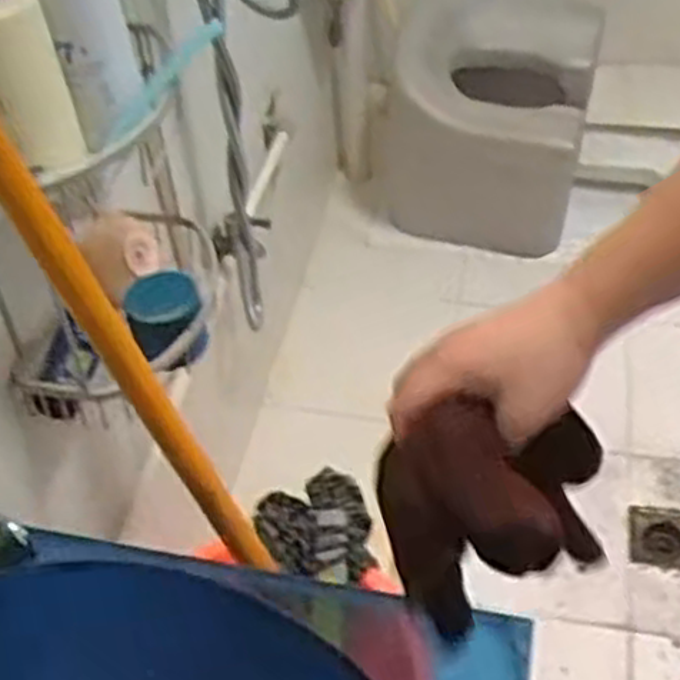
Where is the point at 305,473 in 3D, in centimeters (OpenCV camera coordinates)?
(-5.6, 21.1, 159.4)

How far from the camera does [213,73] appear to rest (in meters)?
1.031

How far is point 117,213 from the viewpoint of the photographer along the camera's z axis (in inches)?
37.94

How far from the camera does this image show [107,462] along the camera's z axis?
1126 millimetres

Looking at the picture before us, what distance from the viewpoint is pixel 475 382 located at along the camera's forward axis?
531 millimetres

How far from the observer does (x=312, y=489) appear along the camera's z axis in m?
1.134

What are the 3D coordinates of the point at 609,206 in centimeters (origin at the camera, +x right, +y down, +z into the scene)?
(53.8, -26.8, 200.7)

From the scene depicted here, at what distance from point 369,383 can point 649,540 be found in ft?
1.537

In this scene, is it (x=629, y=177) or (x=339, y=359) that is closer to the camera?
(x=339, y=359)

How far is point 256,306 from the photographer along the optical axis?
4.314 feet

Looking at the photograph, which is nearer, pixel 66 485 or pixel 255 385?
pixel 66 485

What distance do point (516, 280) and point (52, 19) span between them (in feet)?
3.972

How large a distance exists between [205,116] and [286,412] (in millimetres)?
594

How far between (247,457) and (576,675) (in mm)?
560

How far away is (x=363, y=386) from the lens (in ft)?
5.232

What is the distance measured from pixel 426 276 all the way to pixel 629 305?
4.115 feet

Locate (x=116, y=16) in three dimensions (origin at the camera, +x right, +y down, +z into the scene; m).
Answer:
(-0.173, -0.250, 0.752)

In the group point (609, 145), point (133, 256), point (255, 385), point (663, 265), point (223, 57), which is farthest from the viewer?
point (609, 145)

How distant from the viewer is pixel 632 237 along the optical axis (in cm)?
50.4

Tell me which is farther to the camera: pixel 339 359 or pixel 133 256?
pixel 339 359

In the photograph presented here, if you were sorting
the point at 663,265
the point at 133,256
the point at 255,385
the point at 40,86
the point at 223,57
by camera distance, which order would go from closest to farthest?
the point at 663,265 < the point at 40,86 < the point at 133,256 < the point at 223,57 < the point at 255,385

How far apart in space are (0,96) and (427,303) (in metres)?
1.116

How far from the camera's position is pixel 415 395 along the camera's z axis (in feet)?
1.813
